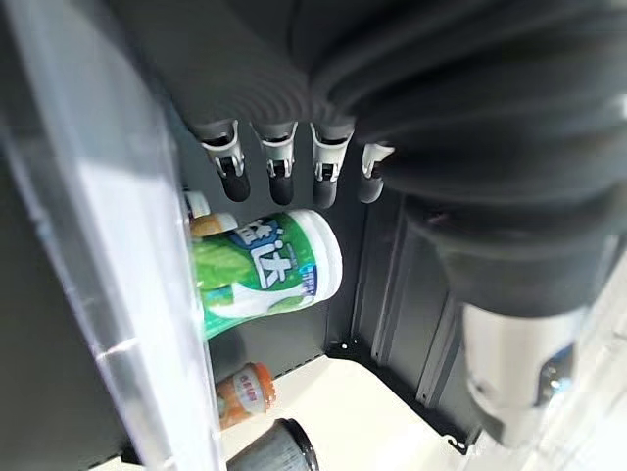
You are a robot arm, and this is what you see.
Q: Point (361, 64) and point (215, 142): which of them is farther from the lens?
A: point (215, 142)
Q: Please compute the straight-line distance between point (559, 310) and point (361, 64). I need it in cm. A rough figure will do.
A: 6cm
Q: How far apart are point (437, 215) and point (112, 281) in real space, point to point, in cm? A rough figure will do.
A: 8cm
